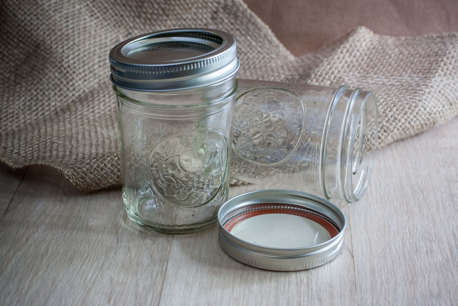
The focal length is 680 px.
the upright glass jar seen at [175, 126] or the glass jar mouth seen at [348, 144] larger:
the upright glass jar
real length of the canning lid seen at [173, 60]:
6.9 cm
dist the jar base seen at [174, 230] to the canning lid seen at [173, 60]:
10.8 cm
